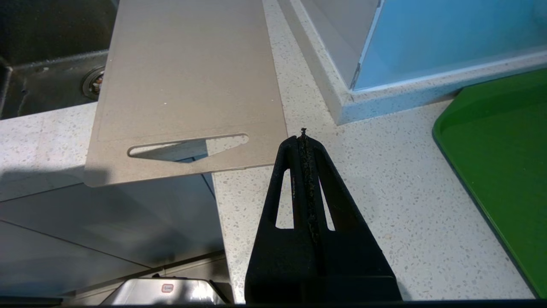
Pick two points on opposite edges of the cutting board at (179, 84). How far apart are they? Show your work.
Actual span: about 25.6 cm
Opposite edges: (100, 94), (275, 73)
Span in the image = sqrt((275 - 100)^2 + (94 - 73)^2) = 176 px
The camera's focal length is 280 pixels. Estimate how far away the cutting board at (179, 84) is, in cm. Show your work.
Depth = focal length * actual span / span in the image = 280 * 25.6 / 176 = 40.7 cm
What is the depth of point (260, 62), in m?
0.427
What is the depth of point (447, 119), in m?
0.357
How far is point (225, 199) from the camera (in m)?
0.313
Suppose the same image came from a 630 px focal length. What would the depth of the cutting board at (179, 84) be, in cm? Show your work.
Depth = focal length * actual span / span in the image = 630 * 25.6 / 176 = 91.6 cm
